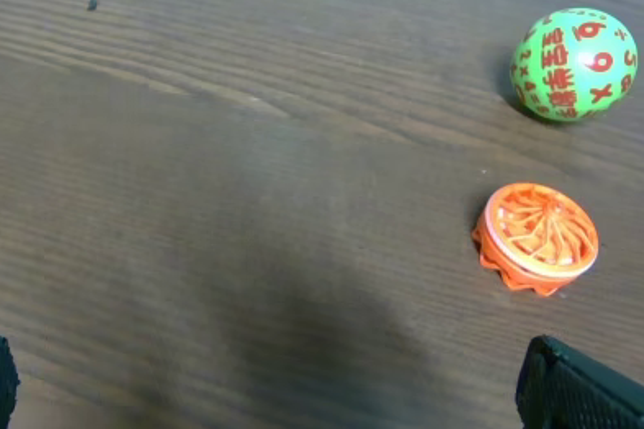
1. Does dragging the orange disc rightward take it away from the middle of the image?
yes
2. If a marble started at the orange disc and rolled straight toward the left edge of the photo, would it cross the photo's centre line?
yes
3. If a pan meant to centre the green ball went the wrong way, which edge of the view would the green ball drift toward, right or left?
right
4. If I flick the green ball sideways toward whichever left-or-right border of the image is farthest, does it go right or left?
left
5. Would a line sliding down from the top of the photo reach the orange disc before the green ball?
no
